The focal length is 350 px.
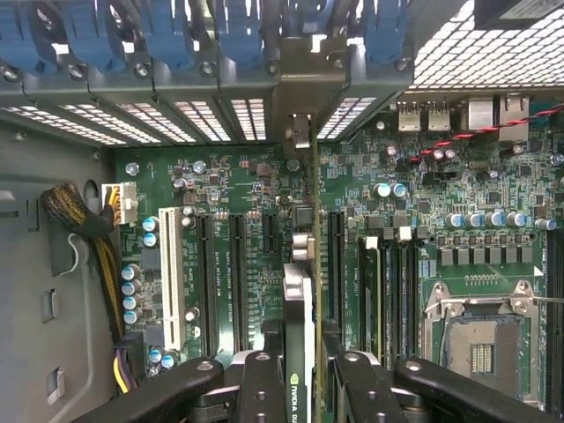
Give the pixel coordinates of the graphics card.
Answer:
(299,304)

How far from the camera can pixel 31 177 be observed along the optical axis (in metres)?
0.149

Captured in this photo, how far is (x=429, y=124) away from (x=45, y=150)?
203mm

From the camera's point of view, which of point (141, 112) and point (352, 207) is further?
point (352, 207)

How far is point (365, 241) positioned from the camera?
0.670 ft

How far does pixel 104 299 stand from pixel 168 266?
0.045 metres

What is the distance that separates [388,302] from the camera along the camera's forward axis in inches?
8.72

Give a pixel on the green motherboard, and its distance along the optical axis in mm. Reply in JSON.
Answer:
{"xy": [219, 176], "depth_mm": 218}

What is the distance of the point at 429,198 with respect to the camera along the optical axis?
8.71 inches

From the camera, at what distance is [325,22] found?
0.324ft

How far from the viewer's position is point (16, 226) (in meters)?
0.140

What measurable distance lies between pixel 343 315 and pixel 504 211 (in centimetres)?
12.5

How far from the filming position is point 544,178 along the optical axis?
223 mm

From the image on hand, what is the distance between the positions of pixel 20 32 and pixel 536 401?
32.4 cm

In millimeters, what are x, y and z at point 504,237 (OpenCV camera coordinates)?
(144, 14, 222)

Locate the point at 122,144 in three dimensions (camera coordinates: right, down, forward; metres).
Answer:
(-0.094, -0.042, 0.203)

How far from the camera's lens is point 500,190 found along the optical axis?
222 millimetres

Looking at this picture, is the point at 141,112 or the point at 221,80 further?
the point at 141,112

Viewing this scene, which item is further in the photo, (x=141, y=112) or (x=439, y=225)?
(x=439, y=225)
